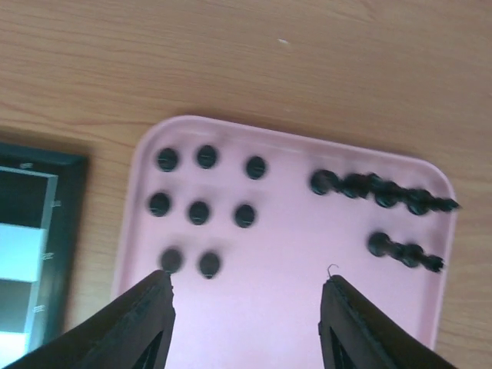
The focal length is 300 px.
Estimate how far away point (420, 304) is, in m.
0.219
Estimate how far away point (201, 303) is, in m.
0.201
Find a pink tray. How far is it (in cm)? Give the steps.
Position in the image: (251, 317)
Opposite edges: (122, 233), (443, 285)
Apparent size = √((443 − 122)² + (285 − 233)²) = 325 px
Actual size ≈ 22.1 cm
Depth = focal length × actual size / apparent size = 300 × 22.1 / 325 = 20.4 cm
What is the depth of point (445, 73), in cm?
22.4
